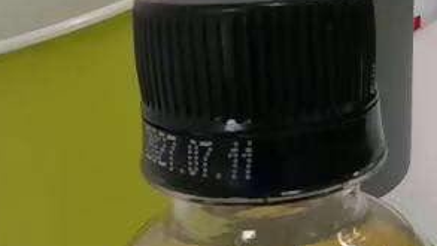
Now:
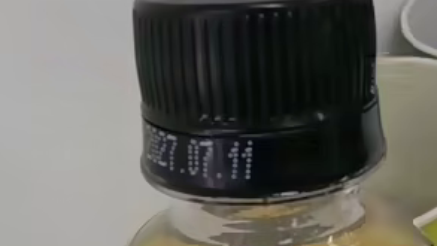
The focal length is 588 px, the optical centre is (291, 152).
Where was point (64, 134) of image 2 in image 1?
out of view
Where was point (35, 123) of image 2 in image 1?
out of view
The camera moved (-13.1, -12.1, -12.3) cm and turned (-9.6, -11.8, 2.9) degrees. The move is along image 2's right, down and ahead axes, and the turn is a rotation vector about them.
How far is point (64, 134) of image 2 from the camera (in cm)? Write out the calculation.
Match in image 1: out of view, so can't triangulate
Depth ≈ 39.4 cm
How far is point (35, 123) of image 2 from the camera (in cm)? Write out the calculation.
Match in image 1: out of view, so can't triangulate
Depth ≈ 38.2 cm
